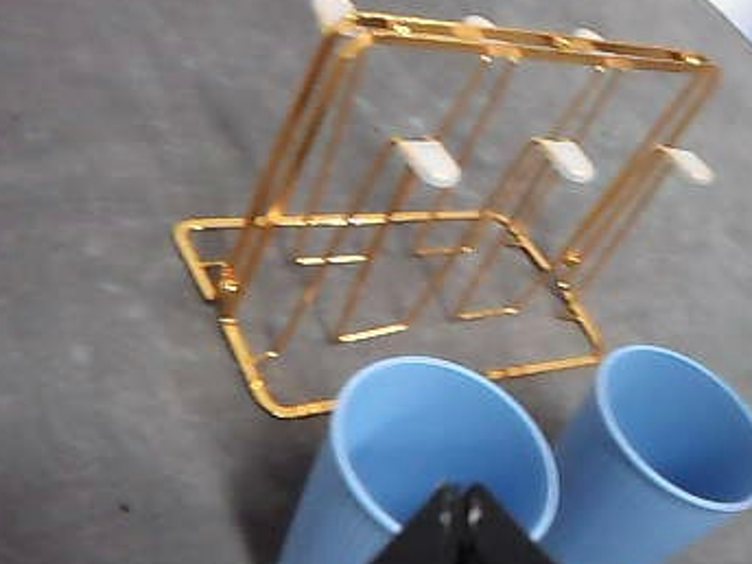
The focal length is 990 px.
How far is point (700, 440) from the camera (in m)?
0.441
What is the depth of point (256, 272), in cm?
51.1
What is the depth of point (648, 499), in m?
0.380
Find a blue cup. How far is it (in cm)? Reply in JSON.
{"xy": [423, 425], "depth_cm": 37.5}
